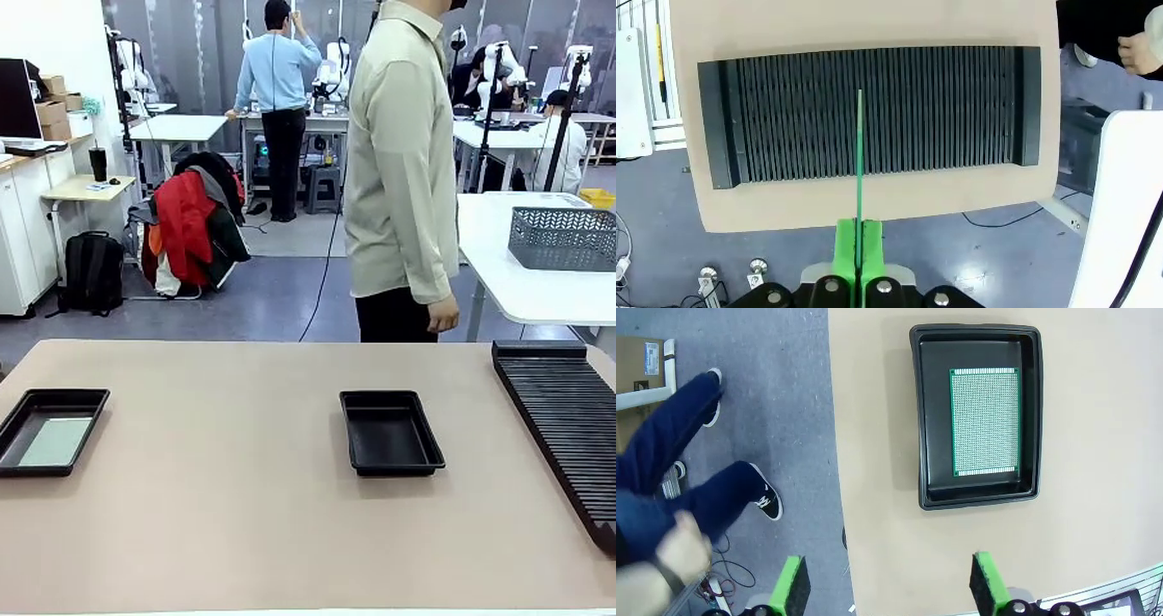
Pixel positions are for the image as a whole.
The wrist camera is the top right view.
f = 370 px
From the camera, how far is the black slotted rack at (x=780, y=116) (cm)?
50.9 centimeters
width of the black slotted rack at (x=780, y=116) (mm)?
175 millimeters
